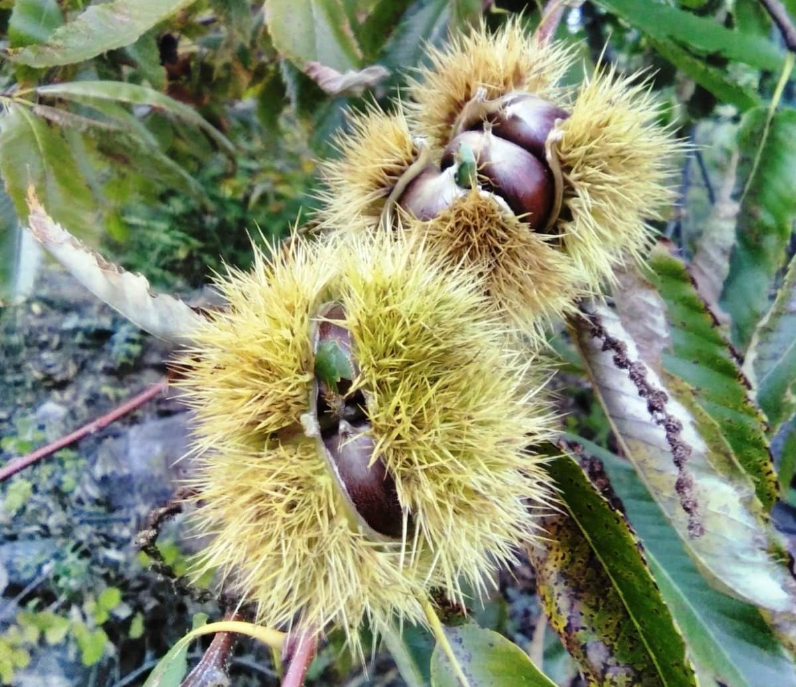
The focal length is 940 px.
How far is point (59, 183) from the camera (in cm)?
26.2
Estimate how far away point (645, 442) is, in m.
0.242
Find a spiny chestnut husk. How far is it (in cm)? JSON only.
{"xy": [363, 435], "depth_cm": 19.6}
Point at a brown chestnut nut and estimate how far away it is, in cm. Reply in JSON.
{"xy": [365, 479], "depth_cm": 19.6}
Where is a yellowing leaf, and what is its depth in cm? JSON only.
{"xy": [113, 281], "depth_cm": 21.5}
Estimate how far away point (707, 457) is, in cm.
23.3
